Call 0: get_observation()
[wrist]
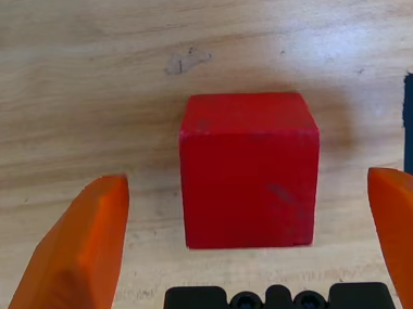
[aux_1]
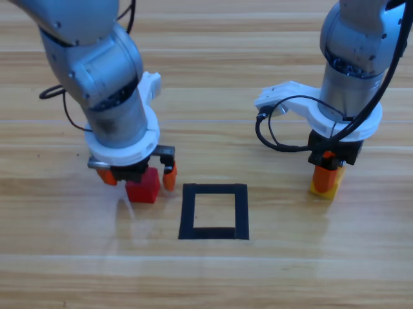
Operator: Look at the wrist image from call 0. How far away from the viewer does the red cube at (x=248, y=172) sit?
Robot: approximately 12.2 centimeters
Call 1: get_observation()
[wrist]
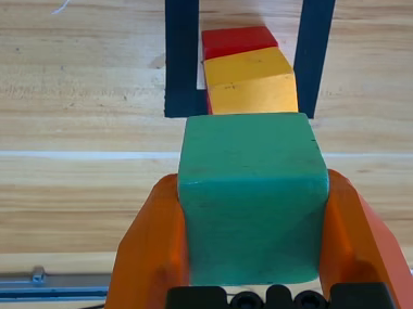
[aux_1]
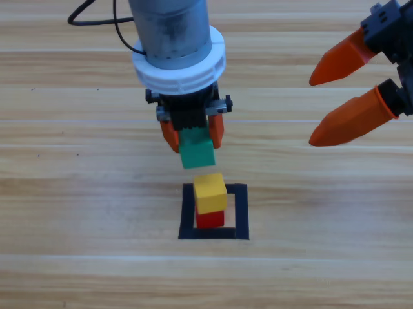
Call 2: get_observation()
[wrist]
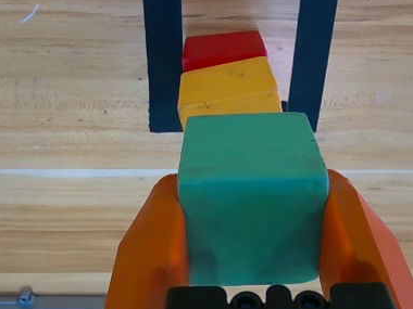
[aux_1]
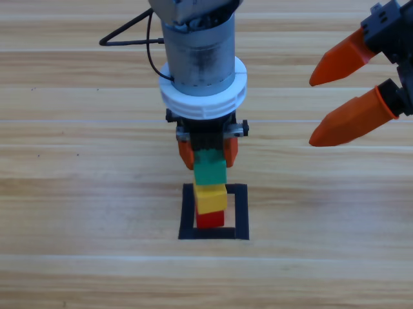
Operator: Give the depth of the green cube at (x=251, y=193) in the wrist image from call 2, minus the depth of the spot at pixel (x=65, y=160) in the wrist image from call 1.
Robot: -18.5 centimeters
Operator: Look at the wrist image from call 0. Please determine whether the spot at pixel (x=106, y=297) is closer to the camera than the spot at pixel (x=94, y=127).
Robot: yes
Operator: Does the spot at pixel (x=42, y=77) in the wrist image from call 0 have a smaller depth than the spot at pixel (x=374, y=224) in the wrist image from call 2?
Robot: no
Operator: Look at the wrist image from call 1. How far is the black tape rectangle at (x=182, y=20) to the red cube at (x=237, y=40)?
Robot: approximately 4.1 centimeters
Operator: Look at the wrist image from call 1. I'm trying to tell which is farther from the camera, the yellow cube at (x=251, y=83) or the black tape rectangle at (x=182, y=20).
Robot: the black tape rectangle
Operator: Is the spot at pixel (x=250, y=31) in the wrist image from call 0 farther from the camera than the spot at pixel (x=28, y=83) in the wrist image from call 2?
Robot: no
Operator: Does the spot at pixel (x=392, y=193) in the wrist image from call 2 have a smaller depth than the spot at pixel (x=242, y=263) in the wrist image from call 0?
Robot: no
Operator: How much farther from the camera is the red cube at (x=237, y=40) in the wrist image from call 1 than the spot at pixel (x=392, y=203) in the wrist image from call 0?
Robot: 11.6 centimeters
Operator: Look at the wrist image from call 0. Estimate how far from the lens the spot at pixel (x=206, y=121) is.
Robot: approximately 12.8 centimeters
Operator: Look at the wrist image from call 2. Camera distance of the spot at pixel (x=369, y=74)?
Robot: approximately 24.4 centimeters
